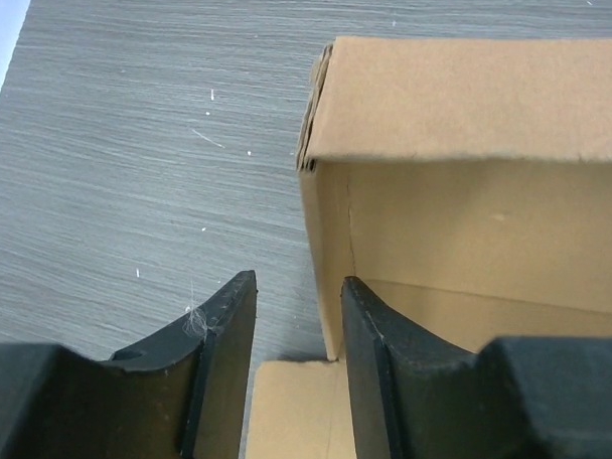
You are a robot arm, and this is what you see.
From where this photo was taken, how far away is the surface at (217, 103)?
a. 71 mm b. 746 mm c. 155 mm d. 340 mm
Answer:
d. 340 mm
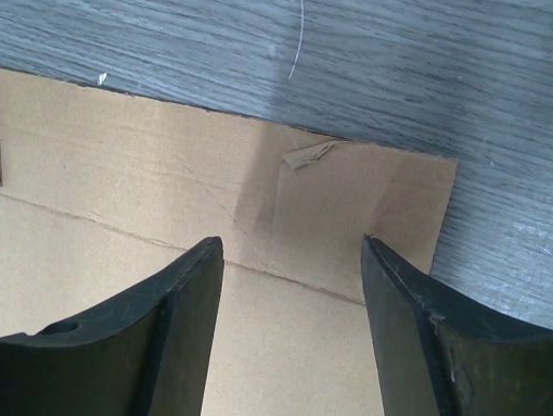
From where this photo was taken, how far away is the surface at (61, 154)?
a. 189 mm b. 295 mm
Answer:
a. 189 mm
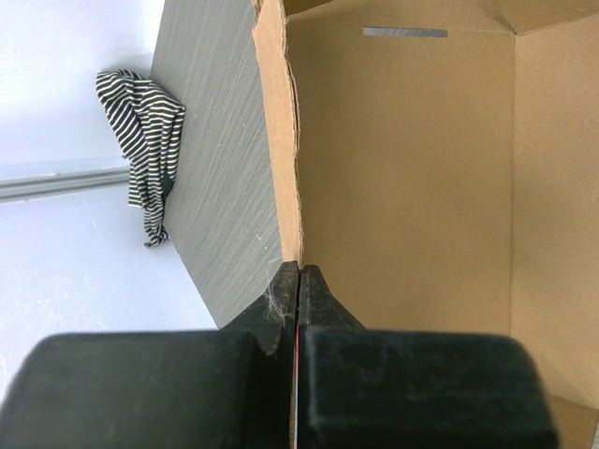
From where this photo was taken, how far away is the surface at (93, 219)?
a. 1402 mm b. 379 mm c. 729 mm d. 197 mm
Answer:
c. 729 mm
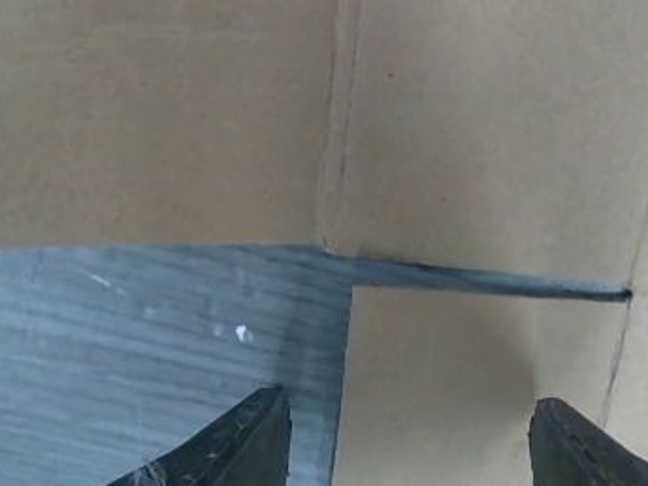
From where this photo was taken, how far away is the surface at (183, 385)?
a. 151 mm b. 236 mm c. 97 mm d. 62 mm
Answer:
a. 151 mm
